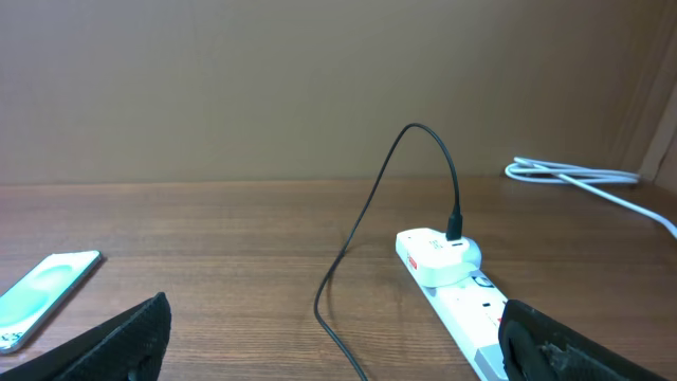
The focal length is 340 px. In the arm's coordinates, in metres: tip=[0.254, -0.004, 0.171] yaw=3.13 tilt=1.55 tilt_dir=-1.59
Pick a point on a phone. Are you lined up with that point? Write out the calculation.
Phone: at (38, 292)
Spot straight below the gripper: below the picture
Offset right in the picture ≈ -0.324 m
Offset up in the picture ≈ 0.210 m
Picture right, in the arm's axes = (cos(yaw), sin(yaw)) = (cos(3.13), sin(3.13)) = (-1.000, 0.012)
Picture up, in the arm's axes = (-sin(yaw), cos(yaw)) = (-0.012, -1.000)
Move = offset right × picture right + offset up × picture up = -0.324 × (-1.000, 0.012) + 0.210 × (-0.012, -1.000) = (0.321, -0.214) m
Goal = tip + move = (0.254, -0.004) + (0.321, -0.214) = (0.575, -0.218) m
Distance to move = √(0.321² + (-0.214)²) = 0.386 m
Lined up (within 0.02 m)? 0.386 ≥ 0.02, so no
